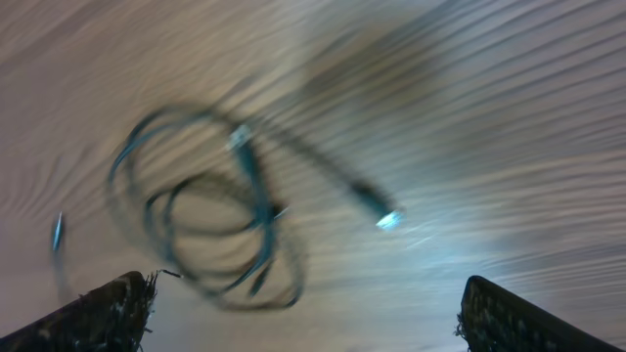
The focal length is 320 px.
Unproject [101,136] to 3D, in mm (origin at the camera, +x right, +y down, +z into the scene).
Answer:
(-193, -35, 290)

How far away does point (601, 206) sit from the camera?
8.27 inches

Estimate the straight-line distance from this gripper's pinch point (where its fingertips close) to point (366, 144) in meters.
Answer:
0.15

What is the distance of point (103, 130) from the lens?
0.940 feet

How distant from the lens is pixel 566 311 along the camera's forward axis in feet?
0.81

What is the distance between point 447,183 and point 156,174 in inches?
9.79

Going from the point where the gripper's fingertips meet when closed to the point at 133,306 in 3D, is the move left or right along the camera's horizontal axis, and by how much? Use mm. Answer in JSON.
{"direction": "left", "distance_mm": 47}

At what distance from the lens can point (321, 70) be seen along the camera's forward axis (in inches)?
8.61

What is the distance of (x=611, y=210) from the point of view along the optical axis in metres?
0.21

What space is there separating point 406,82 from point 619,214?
16.7 centimetres

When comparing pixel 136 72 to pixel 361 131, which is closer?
pixel 361 131

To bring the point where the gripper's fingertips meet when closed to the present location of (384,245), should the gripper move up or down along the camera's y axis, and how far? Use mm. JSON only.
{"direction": "down", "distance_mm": 24}

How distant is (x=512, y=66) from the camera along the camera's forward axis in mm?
190

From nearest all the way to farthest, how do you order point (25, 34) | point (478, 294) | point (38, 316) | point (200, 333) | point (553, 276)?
point (478, 294)
point (553, 276)
point (25, 34)
point (200, 333)
point (38, 316)

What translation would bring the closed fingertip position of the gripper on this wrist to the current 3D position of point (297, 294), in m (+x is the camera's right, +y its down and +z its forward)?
(-0.012, 0.083, 0.215)

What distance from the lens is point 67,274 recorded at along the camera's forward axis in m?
0.39

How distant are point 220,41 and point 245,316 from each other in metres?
0.28

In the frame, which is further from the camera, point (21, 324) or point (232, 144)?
point (21, 324)

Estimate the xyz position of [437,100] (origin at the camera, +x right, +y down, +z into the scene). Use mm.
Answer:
(84, -49, 208)

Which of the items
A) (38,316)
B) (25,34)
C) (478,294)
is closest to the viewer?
(478,294)

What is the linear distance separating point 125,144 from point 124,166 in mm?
24

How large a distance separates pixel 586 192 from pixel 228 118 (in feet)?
0.84

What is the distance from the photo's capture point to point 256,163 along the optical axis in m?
0.26

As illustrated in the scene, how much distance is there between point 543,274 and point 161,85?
0.33 m

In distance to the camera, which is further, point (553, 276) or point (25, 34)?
point (25, 34)

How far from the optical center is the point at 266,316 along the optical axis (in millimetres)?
334

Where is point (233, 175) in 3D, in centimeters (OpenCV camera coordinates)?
(-6.6, 0.1, 27.1)
